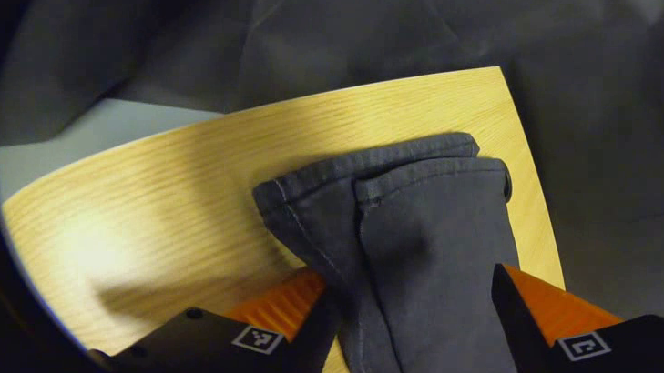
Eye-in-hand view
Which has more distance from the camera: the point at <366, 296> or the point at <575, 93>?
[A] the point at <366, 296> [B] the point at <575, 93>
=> B
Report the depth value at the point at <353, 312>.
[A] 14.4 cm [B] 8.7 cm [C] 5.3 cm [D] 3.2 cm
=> A
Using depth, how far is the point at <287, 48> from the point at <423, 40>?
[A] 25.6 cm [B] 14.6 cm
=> A
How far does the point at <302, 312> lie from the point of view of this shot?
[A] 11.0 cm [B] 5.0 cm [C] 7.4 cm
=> A
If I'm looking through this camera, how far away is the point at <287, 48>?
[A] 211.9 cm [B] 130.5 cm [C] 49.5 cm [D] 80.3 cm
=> C
